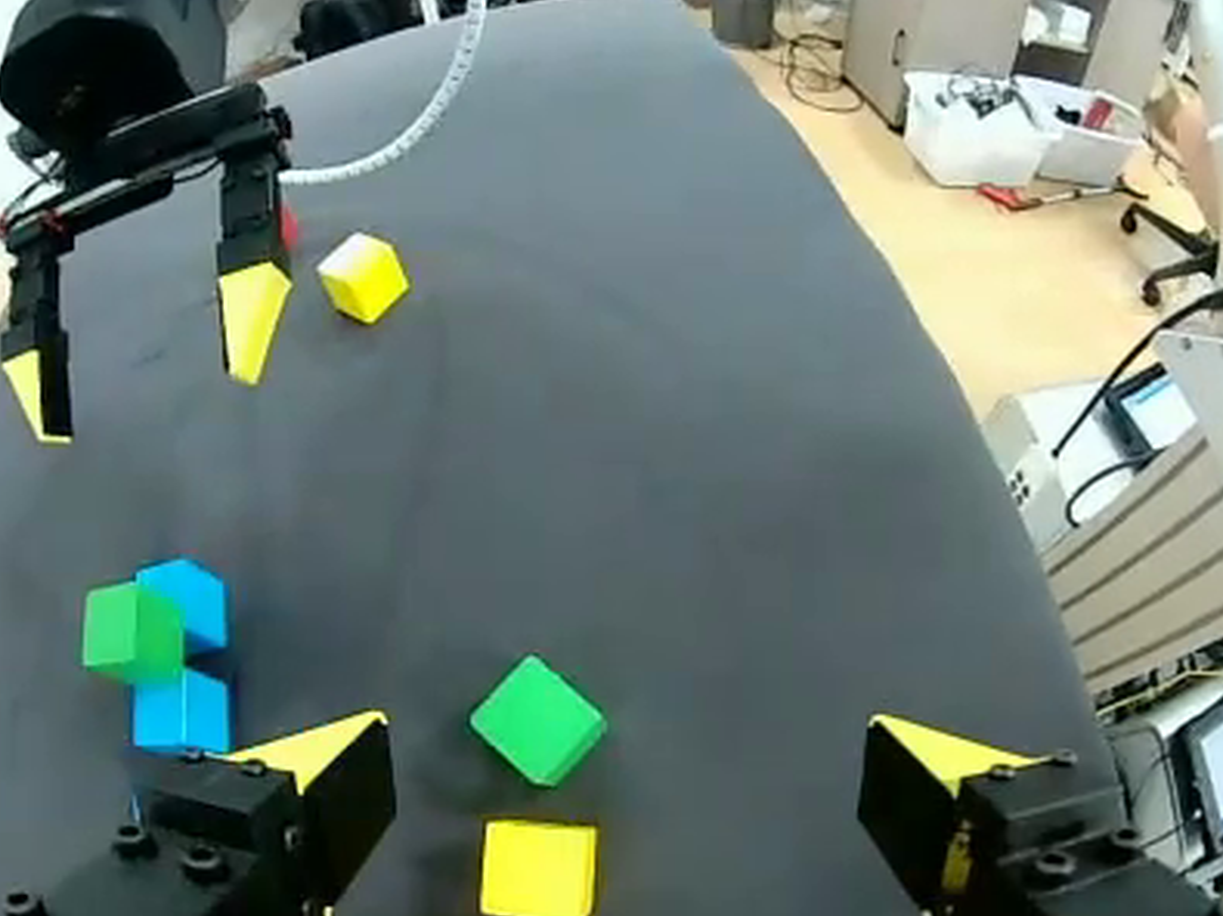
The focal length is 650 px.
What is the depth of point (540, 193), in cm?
35.2
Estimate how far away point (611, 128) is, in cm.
38.3
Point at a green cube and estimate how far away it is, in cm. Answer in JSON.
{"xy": [537, 722], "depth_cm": 19.0}
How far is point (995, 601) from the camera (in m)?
0.228
